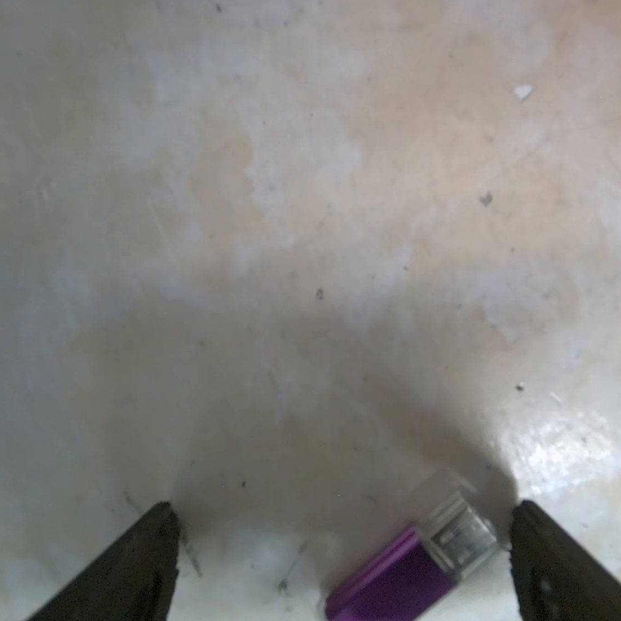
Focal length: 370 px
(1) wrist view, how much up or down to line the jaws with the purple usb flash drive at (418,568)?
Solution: Down by 0.7 centimeters
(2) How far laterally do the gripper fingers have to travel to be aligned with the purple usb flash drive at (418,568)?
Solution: Right by 1.5 centimeters
